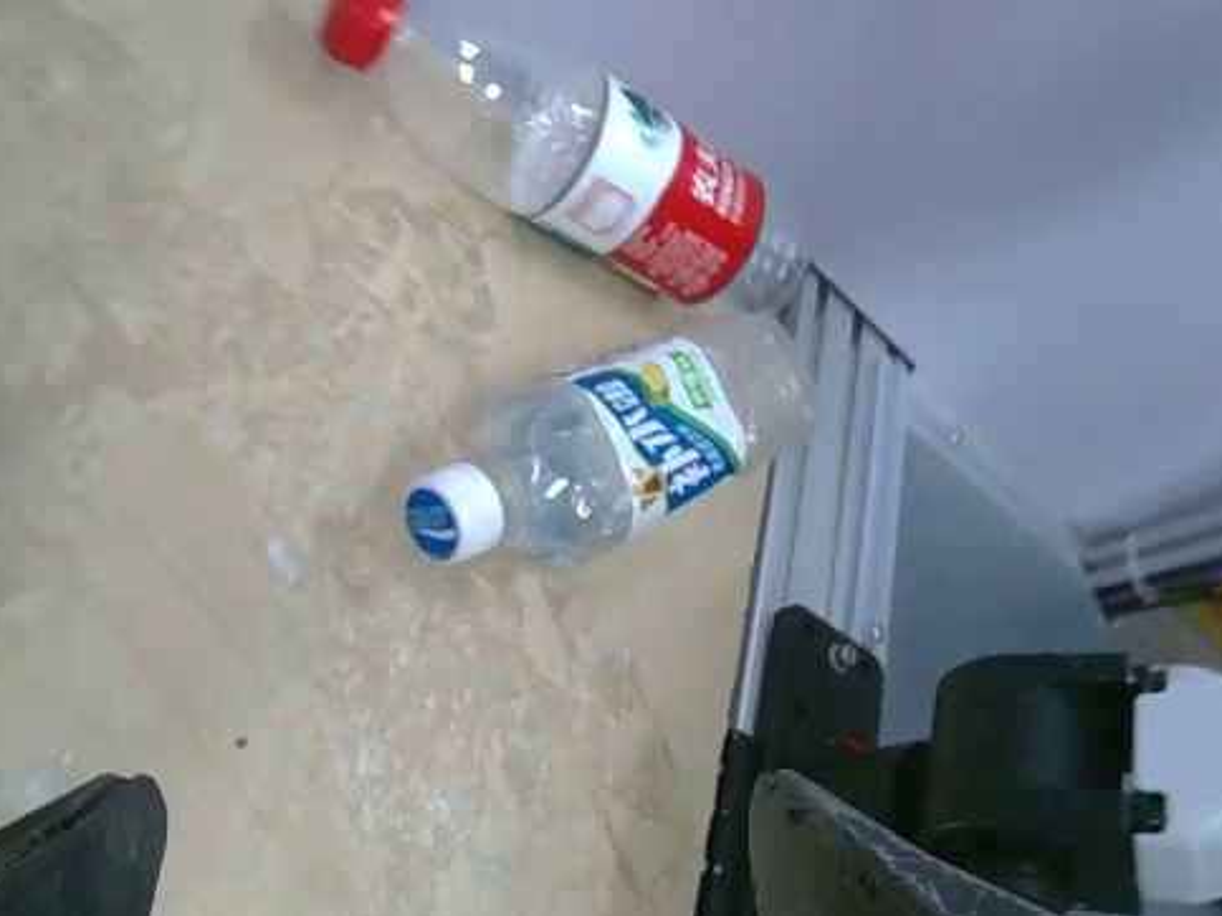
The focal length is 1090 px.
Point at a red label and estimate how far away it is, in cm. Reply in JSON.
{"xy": [689, 251], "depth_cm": 45.1}
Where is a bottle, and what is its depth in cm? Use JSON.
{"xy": [555, 140], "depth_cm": 40.8}
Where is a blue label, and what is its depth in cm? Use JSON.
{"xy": [433, 532], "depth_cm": 35.2}
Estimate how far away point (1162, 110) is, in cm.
46.2
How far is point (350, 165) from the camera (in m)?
0.412
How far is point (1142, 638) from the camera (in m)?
0.716
